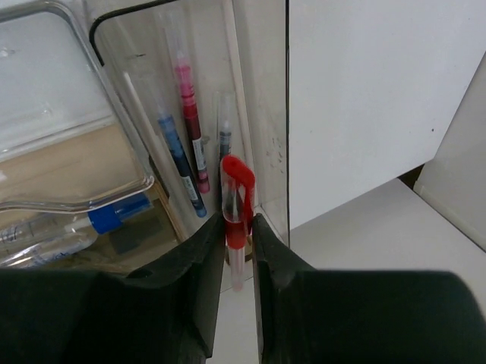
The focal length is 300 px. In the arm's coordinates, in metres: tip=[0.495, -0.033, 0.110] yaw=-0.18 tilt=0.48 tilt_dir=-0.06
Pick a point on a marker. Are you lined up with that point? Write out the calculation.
Marker: at (175, 22)
Going straight down, the gripper lands at: (186, 129)
Offset right in the image ≈ 0.007 m, ignoring height (the point only appears left of the landing spot because of the viewpoint)
Offset up in the image ≈ 0.064 m
Image right, in the arm's axes = (cos(yaw), sin(yaw)) = (cos(-0.18), sin(-0.18)) = (0.984, -0.179)
Image up, in the arm's axes = (-sin(yaw), cos(yaw)) = (0.179, 0.984)
Move = offset right · image right + offset up · image up = 0.007 · (0.984, -0.179) + 0.064 · (0.179, 0.984) = (0.018, 0.062) m
New position = tip + move = (0.495, -0.033) + (0.018, 0.062) = (0.513, 0.029) m
Length of the move = √(0.018² + 0.062²) = 0.065 m
Lined up (within 0.02 m)? 0.065 ≥ 0.02, so no
